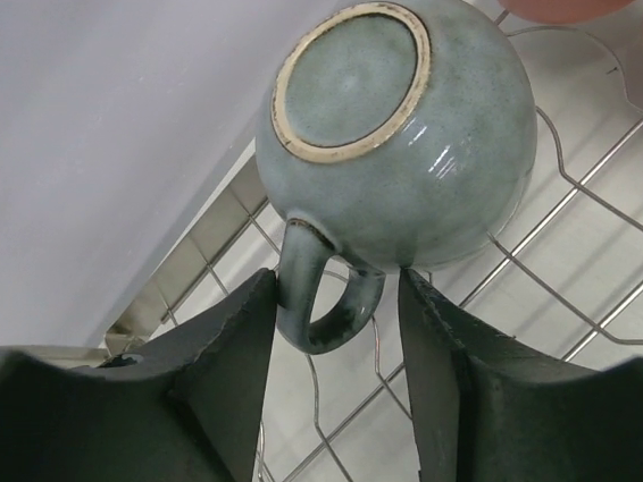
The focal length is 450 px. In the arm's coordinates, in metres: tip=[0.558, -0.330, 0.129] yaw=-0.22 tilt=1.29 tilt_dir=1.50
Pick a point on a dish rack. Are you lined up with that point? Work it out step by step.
Dish rack: pixel (591, 277)
Going straight down, the gripper lands at: (340, 278)
Error right in the picture ≈ 0.077 m
Error up in the picture ≈ 0.015 m
Picture right, in the arm's axes = (cos(yaw), sin(yaw)) = (cos(-0.22), sin(-0.22)) = (0.976, -0.218)
Picture up, in the arm's axes = (-sin(yaw), cos(yaw)) = (0.218, 0.976)
Move = error right × picture right + error up × picture up = 0.077 × (0.976, -0.218) + 0.015 × (0.218, 0.976) = (0.078, -0.002) m
Goal = tip + move = (0.558, -0.330) + (0.078, -0.002) = (0.636, -0.332) m
Length of the move = √(0.078² + (-0.002)²) = 0.078 m
Lined up (within 0.02 m)? 0.078 ≥ 0.02, so no
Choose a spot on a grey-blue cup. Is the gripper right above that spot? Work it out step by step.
Grey-blue cup: pixel (397, 134)
Going straight down, the gripper lands at: (340, 278)
Error right in the picture ≈ 0.035 m
Error up in the picture ≈ 0.026 m
Picture right, in the arm's axes = (cos(yaw), sin(yaw)) = (cos(-0.22), sin(-0.22)) = (0.976, -0.218)
Picture up, in the arm's axes = (-sin(yaw), cos(yaw)) = (0.218, 0.976)
Move = error right × picture right + error up × picture up = 0.035 × (0.976, -0.218) + 0.026 × (0.218, 0.976) = (0.040, 0.018) m
Goal = tip + move = (0.558, -0.330) + (0.040, 0.018) = (0.598, -0.312) m
Length of the move = √(0.040² + 0.018²) = 0.044 m
Lined up (within 0.02 m)? 0.044 ≥ 0.02, so no
